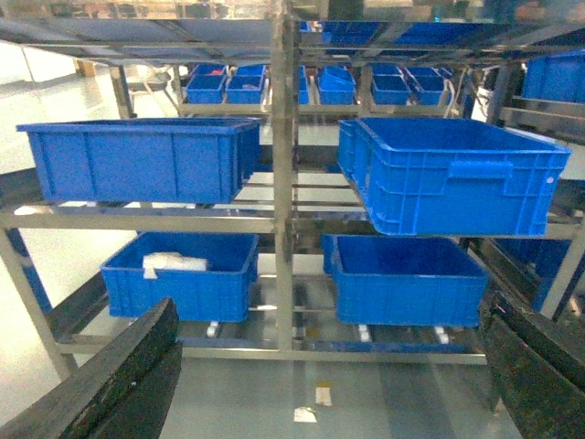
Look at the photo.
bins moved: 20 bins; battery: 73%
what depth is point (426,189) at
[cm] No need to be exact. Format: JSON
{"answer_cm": 64}

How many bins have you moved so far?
I have moved 20 bins so far.

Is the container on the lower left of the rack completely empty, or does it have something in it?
It has something in it

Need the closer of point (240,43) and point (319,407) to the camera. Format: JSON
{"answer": "point (240,43)"}

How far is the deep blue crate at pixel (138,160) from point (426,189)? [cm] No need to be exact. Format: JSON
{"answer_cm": 60}

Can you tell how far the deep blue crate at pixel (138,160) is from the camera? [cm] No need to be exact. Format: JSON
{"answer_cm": 81}

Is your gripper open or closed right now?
My gripper is open, with a wide gap between its two dark fingers.

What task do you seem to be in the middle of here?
Handling bins on a storage rack

